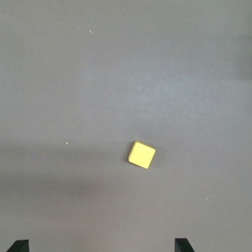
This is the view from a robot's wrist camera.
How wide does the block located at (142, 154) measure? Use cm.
5.6 centimeters

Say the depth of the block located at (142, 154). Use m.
0.582 meters

